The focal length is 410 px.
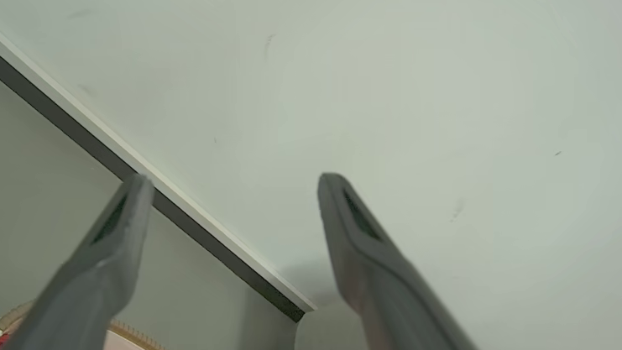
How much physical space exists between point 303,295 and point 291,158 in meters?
0.365

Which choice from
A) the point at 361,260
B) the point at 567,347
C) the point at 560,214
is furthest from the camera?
the point at 567,347

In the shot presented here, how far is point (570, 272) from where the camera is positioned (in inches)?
33.59

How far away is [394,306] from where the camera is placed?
0.072m

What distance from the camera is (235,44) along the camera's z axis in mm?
555

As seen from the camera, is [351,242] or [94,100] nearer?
[351,242]

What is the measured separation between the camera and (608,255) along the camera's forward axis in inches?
32.55

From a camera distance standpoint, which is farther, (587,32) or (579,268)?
(579,268)

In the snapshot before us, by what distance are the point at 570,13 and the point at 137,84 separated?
58.3 cm

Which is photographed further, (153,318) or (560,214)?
(560,214)

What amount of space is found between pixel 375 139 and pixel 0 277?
55.8 centimetres

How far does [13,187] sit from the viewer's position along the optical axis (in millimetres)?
510

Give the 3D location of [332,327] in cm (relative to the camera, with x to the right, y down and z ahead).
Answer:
(3.3, 25.6, 71.9)

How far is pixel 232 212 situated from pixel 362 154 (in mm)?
259

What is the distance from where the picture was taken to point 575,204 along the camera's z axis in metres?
0.752

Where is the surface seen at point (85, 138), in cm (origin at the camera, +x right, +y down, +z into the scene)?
(-38.2, -6.0, 63.6)

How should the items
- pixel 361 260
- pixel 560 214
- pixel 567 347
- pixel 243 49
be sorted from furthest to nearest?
pixel 567 347 > pixel 560 214 > pixel 243 49 > pixel 361 260

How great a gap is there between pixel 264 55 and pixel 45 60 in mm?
339

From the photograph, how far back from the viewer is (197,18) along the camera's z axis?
0.529 m

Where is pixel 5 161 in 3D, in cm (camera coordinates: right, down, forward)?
(-43.9, -1.7, 51.5)

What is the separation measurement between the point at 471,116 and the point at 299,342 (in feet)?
1.518

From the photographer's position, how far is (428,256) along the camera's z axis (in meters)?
0.827

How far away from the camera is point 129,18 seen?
521 millimetres
